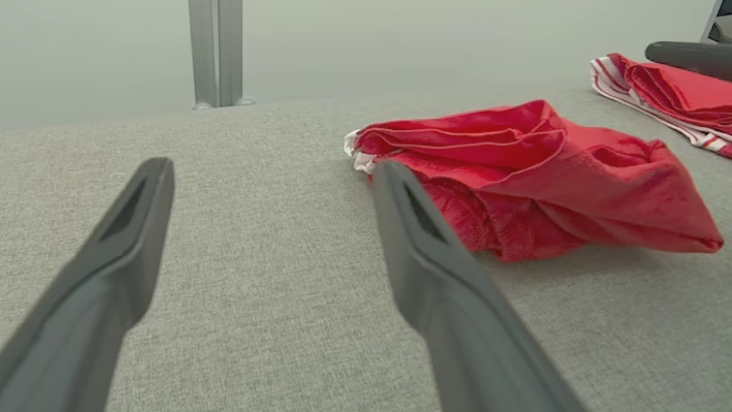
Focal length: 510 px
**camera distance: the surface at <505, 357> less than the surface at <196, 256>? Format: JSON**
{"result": true}

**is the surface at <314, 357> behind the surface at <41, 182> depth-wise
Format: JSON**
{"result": false}

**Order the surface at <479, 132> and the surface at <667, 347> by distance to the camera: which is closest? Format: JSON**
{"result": "surface at <667, 347>"}

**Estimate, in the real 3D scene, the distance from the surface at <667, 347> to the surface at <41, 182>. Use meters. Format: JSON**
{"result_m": 0.380}

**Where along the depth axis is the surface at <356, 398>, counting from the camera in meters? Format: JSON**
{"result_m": 0.232}

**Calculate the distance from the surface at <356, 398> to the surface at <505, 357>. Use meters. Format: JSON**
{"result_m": 0.171}

